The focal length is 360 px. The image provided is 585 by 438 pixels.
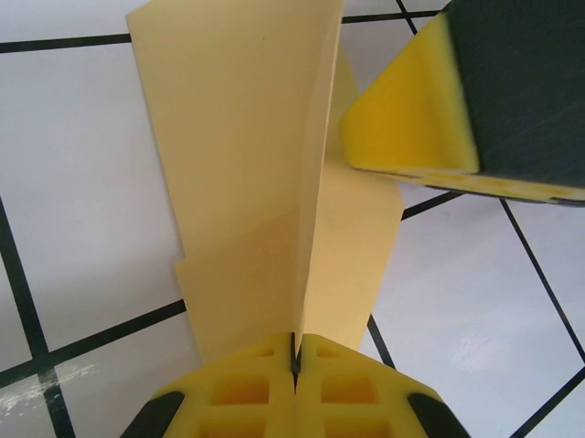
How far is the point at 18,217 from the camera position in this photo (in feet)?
0.35

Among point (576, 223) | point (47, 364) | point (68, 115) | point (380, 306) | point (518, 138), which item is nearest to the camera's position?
point (518, 138)

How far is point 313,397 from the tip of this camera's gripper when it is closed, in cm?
3.1

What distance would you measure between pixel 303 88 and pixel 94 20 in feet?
0.27

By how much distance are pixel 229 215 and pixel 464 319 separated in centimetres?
10.8

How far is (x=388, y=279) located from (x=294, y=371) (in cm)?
8.3

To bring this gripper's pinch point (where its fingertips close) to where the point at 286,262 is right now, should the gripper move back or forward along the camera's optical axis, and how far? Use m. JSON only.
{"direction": "forward", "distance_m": 0.033}

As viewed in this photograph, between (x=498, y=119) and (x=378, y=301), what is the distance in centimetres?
8.5

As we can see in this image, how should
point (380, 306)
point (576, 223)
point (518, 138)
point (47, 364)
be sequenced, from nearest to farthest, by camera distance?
1. point (518, 138)
2. point (47, 364)
3. point (380, 306)
4. point (576, 223)

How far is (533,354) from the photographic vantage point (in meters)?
0.16

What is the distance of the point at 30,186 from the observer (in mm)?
109

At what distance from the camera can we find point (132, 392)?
0.10 m

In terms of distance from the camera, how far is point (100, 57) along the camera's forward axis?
0.13 metres

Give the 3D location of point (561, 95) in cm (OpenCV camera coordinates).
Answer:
(5.3, -2.5, 7.0)

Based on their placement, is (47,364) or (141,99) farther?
(141,99)

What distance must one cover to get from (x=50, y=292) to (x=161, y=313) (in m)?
0.03

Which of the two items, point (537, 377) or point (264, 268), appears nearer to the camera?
point (264, 268)

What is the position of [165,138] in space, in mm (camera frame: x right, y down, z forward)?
(-44, -29, 127)

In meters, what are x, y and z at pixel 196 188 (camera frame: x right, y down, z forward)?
(-0.033, -0.011, 0.125)

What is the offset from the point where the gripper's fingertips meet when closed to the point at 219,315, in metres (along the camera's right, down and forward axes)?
(-0.024, -0.004, 0.022)

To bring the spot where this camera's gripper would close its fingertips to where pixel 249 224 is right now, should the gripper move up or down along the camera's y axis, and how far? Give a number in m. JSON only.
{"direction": "up", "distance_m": 0.033}

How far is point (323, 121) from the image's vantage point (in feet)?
0.49

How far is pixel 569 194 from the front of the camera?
3.37 inches

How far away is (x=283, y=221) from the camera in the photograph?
0.13m

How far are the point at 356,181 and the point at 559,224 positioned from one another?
127 mm

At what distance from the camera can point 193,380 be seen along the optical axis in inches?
2.68
